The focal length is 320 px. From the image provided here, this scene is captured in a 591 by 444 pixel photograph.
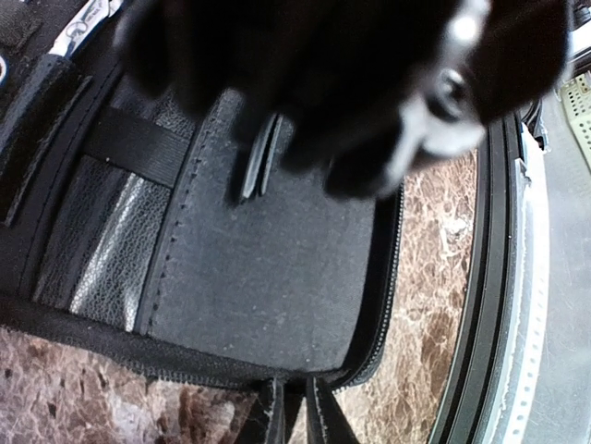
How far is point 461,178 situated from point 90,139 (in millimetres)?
186

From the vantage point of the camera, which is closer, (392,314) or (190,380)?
(190,380)

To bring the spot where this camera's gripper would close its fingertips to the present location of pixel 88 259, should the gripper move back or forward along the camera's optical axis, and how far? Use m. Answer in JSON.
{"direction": "back", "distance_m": 0.017}

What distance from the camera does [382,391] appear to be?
0.114 metres

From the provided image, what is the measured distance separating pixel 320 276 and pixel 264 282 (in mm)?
21

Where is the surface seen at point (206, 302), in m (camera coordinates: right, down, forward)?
(-0.024, 0.023, 0.088)

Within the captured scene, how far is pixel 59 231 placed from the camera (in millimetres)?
74

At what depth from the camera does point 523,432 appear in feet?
0.504

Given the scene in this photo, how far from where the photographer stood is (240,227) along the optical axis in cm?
9.7

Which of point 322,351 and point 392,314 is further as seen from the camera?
point 392,314

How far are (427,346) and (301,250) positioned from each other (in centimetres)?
8.0

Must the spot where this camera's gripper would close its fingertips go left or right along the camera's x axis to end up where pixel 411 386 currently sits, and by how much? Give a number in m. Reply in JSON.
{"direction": "right", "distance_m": 0.053}

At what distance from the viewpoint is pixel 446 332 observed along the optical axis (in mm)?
137

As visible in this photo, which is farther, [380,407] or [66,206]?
[380,407]

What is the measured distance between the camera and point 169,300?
0.083 meters

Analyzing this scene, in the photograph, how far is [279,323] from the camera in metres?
0.097

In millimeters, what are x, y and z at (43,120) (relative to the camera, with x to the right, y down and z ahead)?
(-74, -31, 73)

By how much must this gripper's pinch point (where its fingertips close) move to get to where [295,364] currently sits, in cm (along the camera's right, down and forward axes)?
(0.0, -0.8, 0.5)

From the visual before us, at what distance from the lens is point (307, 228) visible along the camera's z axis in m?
0.109

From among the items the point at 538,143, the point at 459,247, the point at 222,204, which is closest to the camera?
the point at 222,204

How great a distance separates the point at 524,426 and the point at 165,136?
28.8 centimetres

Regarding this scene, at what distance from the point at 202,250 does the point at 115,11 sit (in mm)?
97

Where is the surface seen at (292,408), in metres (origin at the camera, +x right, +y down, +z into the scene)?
(0.002, 0.063, 0.096)

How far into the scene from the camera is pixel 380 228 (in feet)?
0.410

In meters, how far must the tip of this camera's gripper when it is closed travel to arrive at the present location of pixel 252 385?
0.014

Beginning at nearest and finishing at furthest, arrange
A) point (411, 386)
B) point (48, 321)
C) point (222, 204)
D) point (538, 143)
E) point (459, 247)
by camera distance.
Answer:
point (48, 321) → point (222, 204) → point (411, 386) → point (459, 247) → point (538, 143)

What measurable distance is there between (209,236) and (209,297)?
18 millimetres
